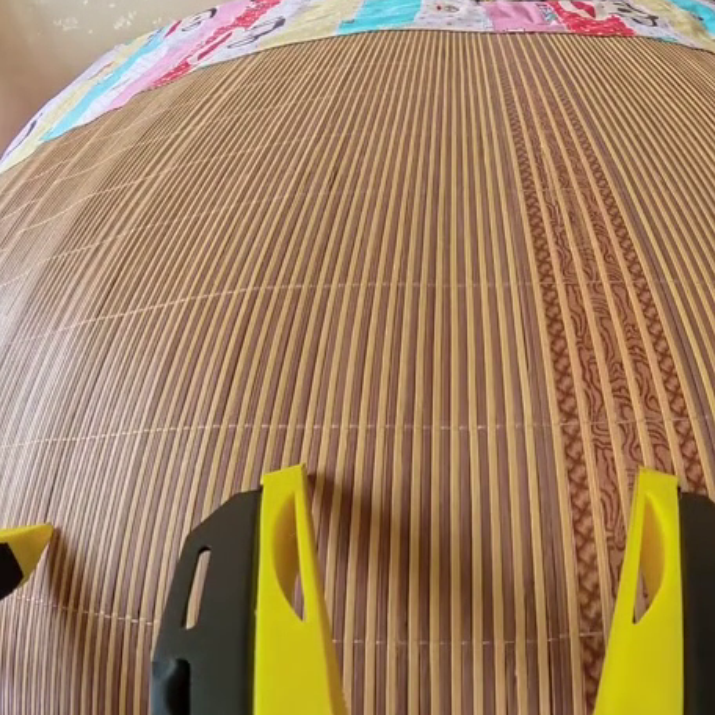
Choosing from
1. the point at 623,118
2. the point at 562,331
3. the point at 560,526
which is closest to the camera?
the point at 560,526

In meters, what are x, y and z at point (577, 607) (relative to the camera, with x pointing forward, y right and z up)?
(0.101, 0.062, -0.070)

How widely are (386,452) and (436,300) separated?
7.0 cm

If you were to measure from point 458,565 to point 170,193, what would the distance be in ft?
1.00

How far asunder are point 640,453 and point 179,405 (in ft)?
0.58

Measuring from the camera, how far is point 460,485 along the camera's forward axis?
0.13 metres

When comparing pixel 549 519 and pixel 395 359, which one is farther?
pixel 395 359

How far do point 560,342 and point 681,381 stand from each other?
0.05 m

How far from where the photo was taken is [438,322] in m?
0.17

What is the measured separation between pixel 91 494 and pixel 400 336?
0.466ft

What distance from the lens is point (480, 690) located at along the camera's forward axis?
0.306 feet

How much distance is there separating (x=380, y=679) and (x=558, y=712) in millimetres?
53

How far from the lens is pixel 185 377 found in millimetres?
187

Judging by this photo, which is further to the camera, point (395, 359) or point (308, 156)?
point (308, 156)

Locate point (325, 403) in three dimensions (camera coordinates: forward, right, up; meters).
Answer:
(0.161, -0.012, -0.016)

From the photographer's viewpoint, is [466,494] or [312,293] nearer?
[466,494]

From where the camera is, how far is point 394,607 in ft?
0.37

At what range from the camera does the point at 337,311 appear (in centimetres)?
18.8

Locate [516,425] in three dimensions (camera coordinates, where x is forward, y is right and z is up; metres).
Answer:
(0.140, 0.053, -0.022)

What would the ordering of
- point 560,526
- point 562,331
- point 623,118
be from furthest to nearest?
point 623,118, point 562,331, point 560,526

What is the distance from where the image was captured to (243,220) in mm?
252

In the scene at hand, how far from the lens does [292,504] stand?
0.339ft

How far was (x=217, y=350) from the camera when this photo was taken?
0.629 ft
